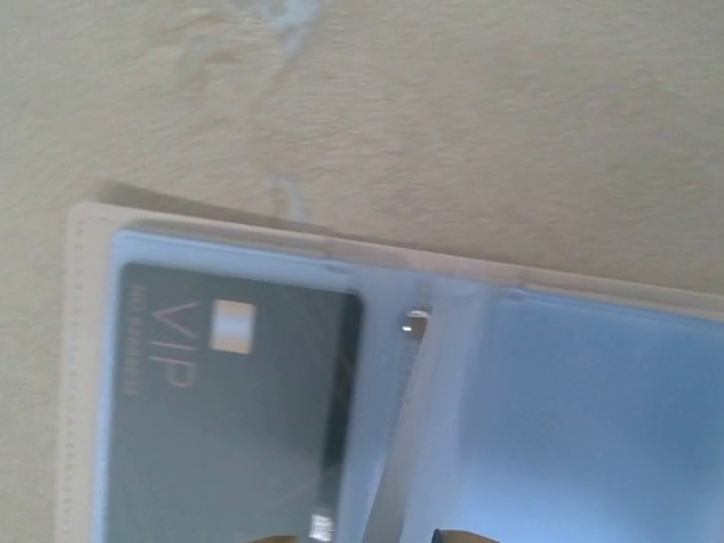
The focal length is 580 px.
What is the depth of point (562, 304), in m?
0.124
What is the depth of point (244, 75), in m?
0.128
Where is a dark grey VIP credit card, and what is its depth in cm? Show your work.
Position in the image: (236, 368)
Opposite edges: (109, 441), (340, 470)
Apparent size = sqrt((340 - 109)**2 + (470 - 441)**2) = 233 px
Actual size ~ 5.5 cm
Depth = focal length * actual size / apparent size = 580 * 5.5 / 233 = 13.7 cm
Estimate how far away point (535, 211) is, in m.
0.124
